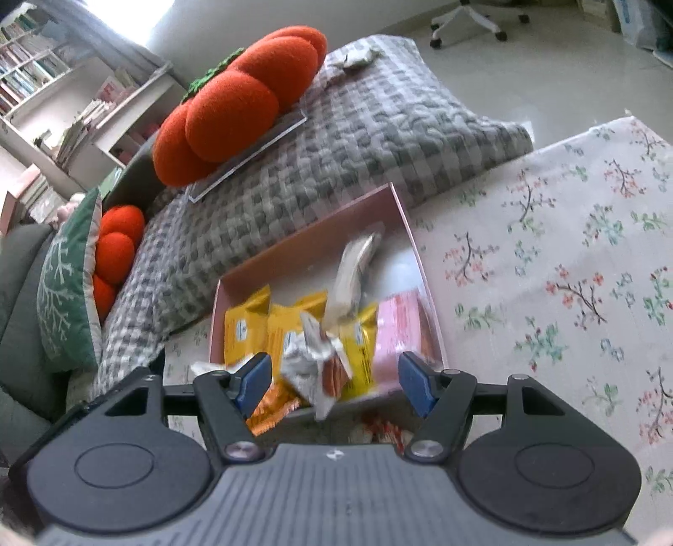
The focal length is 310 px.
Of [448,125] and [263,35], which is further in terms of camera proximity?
[263,35]

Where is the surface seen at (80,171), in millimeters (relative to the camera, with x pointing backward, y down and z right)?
(-995, -515, -1144)

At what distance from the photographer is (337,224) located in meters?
0.334

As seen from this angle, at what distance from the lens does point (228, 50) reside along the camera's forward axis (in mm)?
1493

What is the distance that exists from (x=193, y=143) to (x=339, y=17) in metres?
1.836

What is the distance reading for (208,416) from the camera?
0.213 ft

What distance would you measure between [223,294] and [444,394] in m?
0.363

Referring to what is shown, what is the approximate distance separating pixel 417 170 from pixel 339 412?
250 mm

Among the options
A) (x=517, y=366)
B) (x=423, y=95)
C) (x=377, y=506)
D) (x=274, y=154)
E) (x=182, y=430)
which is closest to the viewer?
(x=377, y=506)

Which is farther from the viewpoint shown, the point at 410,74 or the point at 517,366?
the point at 410,74

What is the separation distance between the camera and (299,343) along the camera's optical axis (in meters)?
0.231

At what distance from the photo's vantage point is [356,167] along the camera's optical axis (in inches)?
12.93

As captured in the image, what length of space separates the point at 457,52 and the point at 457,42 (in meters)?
0.153

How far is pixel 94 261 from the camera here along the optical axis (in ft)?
1.727

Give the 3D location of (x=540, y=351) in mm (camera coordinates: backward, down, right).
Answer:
(-195, 50, 157)

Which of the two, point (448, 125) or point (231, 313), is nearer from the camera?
point (448, 125)

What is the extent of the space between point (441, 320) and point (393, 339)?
2.49 inches

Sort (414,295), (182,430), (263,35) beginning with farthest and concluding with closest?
(263,35), (182,430), (414,295)

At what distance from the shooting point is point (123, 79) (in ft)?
4.513

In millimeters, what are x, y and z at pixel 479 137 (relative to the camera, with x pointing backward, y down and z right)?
(-286, -161, 158)

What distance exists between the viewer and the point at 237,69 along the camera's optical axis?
36.0cm

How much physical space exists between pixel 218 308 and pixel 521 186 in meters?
0.379

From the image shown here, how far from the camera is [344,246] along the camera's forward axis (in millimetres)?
354
